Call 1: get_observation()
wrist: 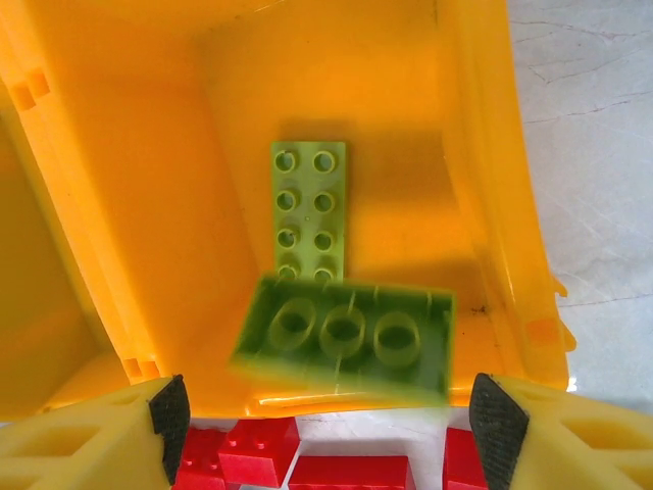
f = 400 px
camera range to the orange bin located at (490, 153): 8.5 cm
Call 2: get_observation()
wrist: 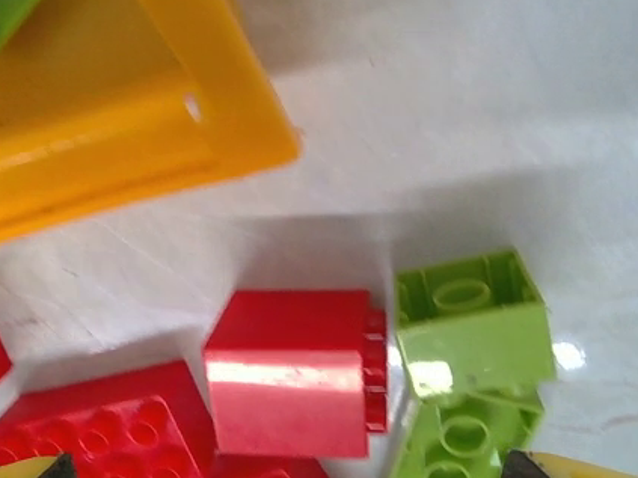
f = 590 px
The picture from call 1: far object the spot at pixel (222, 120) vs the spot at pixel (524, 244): the spot at pixel (222, 120)
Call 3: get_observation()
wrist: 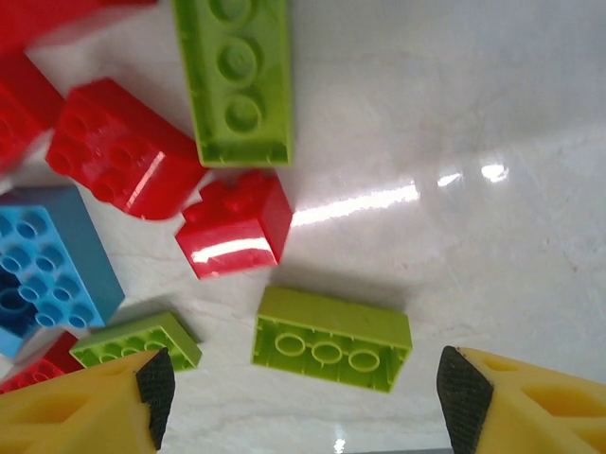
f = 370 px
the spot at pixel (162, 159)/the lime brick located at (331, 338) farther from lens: the lime brick located at (331, 338)
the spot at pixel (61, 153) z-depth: 12.3 cm
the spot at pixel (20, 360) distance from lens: 22.7 cm
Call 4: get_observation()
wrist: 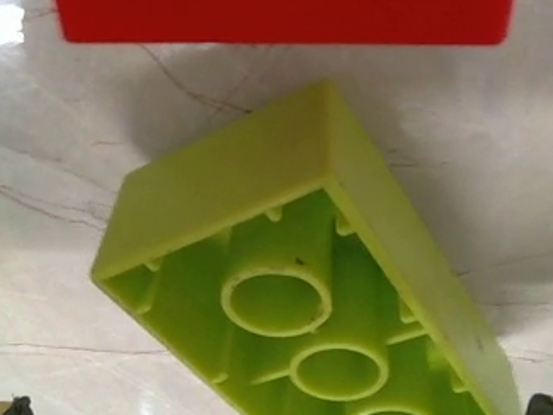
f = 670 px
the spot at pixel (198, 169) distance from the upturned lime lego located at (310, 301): 2.1 cm
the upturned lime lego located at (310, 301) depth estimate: 8.1 cm
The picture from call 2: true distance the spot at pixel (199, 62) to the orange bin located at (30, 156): 4.4 cm
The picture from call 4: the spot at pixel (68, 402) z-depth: 14.0 cm
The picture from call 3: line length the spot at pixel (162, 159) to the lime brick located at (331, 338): 9.7 cm
